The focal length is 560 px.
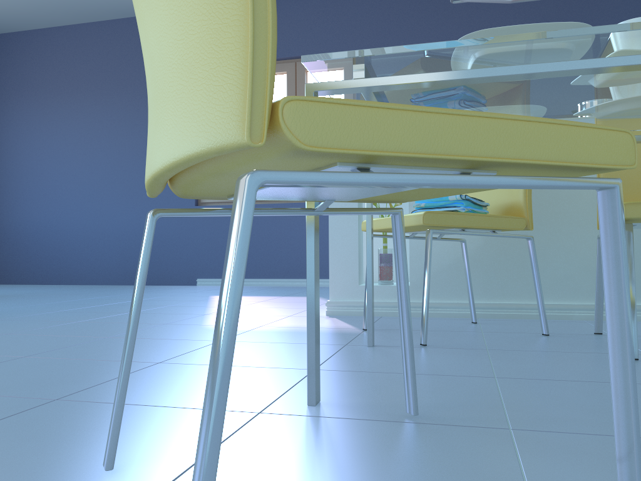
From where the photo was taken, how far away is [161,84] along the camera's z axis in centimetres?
54

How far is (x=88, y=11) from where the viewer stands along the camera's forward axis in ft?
16.6

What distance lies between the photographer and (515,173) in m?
0.56

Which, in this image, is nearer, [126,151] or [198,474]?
[198,474]

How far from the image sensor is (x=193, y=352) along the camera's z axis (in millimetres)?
1489

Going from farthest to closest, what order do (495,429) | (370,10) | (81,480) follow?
(370,10) > (495,429) > (81,480)

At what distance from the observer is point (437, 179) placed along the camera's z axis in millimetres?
446

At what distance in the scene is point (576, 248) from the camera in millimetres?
2163

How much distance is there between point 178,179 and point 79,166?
517cm

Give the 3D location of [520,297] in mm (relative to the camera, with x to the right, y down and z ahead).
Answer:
(795, 225, 2207)

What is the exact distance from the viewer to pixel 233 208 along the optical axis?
39cm

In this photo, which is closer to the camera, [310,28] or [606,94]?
[606,94]

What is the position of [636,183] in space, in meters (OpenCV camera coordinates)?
(0.96, -0.17, 1.68)

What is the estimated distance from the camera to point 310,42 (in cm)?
475

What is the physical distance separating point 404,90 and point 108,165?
183 inches

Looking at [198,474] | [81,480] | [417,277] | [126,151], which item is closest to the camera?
[198,474]

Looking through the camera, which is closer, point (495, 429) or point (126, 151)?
point (495, 429)

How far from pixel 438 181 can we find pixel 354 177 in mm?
77

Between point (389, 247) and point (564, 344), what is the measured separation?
121 cm

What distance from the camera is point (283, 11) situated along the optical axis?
15.8 feet

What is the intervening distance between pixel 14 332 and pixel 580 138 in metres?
1.94

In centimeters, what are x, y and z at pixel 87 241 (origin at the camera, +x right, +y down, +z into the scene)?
(-219, 1, 524)

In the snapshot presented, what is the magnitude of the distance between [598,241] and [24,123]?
213 inches
